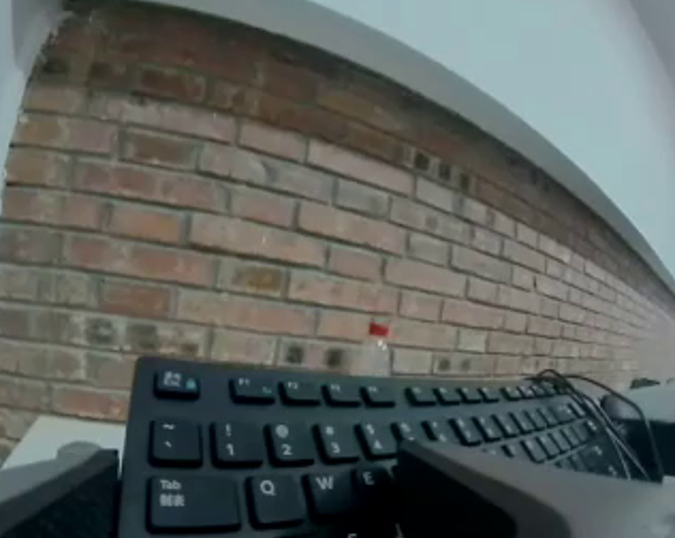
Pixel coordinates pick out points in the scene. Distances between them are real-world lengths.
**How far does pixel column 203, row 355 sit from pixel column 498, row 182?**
77.9 centimeters.

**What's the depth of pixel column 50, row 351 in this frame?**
34.1 centimeters.

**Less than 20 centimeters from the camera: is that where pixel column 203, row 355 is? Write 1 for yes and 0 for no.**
0

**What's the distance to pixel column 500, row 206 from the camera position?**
80.2 centimeters.

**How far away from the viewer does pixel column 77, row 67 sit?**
35.5 centimeters.

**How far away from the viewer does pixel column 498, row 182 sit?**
79.9 centimeters.

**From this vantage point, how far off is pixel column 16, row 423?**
30.4 centimeters.

